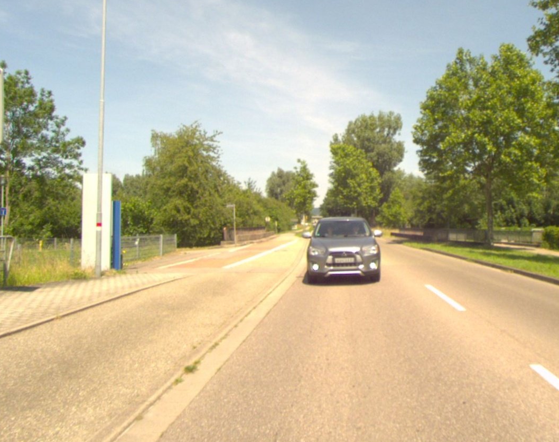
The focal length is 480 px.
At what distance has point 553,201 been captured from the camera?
4956cm

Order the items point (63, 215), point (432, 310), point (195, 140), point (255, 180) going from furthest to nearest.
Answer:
point (255, 180) → point (63, 215) → point (195, 140) → point (432, 310)

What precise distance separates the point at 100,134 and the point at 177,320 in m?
7.29

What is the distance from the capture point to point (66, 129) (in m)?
41.6

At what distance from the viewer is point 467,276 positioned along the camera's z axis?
551 inches

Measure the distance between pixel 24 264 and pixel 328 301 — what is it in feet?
26.1

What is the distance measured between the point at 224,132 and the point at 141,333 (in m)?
32.0

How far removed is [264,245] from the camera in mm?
31686

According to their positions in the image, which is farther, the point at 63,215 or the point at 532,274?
the point at 63,215

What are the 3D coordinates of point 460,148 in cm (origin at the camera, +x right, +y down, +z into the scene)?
(1133, -449, 2852)

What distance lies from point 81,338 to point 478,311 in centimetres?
646

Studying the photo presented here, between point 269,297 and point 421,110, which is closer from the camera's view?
point 269,297

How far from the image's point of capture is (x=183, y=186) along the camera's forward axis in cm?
3560

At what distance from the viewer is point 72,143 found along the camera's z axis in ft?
129

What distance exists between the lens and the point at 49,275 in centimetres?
1252

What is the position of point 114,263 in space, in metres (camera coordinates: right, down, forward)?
(-4.98, 1.31, 15.96)

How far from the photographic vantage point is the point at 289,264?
17.8 metres

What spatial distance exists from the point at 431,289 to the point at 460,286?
1.17 metres

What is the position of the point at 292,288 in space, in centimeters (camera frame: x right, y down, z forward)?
(40, 167, 1197)

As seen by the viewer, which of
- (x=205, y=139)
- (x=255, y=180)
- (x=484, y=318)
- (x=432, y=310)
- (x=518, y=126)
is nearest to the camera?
(x=484, y=318)

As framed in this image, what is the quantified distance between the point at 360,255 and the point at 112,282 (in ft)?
21.3

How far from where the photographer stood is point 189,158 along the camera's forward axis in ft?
114

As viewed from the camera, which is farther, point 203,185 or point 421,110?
point 203,185
